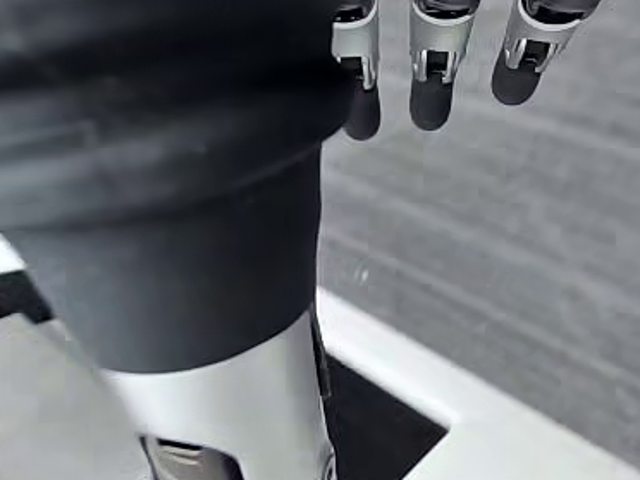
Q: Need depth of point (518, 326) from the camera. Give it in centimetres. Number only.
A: 63.8
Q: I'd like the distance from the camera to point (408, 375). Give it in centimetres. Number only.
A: 66.5
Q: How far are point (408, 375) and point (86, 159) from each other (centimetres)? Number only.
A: 65.0
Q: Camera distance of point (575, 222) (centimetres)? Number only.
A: 57.9
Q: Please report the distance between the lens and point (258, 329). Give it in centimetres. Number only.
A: 7.5
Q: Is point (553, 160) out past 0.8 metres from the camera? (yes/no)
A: No.
